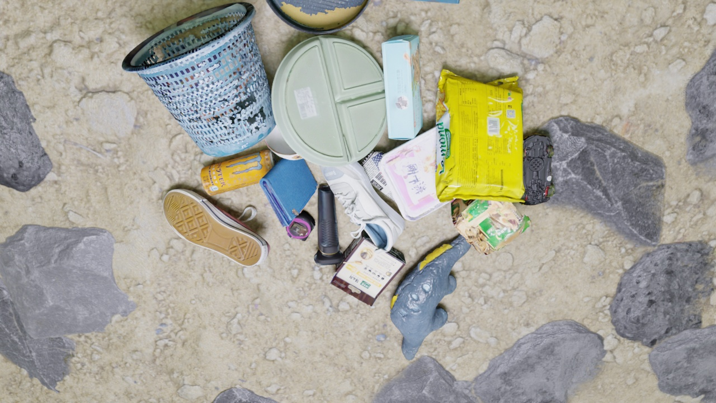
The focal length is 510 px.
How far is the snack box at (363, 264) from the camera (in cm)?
109.0
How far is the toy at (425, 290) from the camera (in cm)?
111.6
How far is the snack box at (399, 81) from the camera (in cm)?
91.8
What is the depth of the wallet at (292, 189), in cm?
97.0
